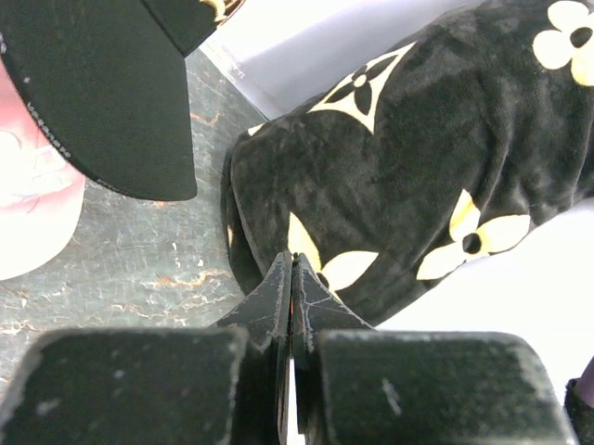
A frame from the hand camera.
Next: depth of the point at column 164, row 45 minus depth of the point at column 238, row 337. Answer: 5.3 inches
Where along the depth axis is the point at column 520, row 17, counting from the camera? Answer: 16.3 inches
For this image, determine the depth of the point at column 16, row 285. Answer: 11.8 inches
